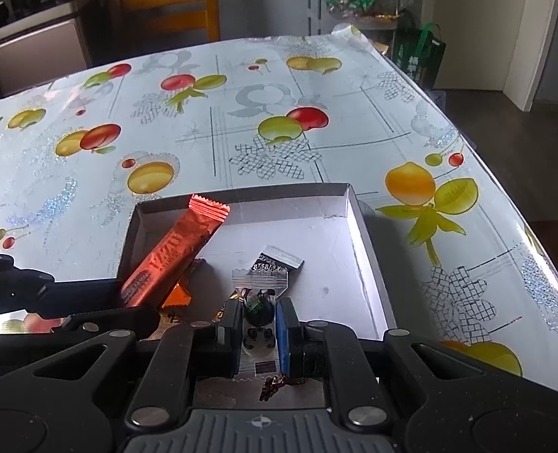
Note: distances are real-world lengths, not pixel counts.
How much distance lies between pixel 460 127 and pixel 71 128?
1796 millimetres

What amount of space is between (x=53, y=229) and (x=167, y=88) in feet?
0.973

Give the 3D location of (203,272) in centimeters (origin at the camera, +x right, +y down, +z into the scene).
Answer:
(-6.3, 3.9, 30.4)

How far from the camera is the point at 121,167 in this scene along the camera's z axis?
0.409 meters

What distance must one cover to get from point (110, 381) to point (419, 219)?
31.9cm

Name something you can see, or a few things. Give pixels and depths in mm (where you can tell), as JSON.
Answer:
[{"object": "fruit-print cloth", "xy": [253, 118], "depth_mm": 458}, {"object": "black-and-silver sachet", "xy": [275, 264]}, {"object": "small clear-and-white candy packet", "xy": [260, 320]}, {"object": "box", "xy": [362, 246], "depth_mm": 290}]

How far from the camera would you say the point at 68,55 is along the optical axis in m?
1.000

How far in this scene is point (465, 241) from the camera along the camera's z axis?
0.308m

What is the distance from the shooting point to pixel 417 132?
0.408 m

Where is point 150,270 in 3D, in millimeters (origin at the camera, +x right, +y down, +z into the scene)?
(-70, 24, 193)

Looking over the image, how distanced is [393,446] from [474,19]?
7.291 feet

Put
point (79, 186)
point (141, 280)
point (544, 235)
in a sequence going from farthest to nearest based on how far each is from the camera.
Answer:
point (544, 235) → point (79, 186) → point (141, 280)

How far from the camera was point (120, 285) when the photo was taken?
19.1 cm

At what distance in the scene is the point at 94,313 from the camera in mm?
151

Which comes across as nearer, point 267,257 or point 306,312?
point 306,312

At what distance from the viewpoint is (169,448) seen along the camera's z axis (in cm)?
4.8

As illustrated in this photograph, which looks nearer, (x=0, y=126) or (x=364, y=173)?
(x=364, y=173)

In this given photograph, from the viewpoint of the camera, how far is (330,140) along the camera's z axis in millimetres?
421
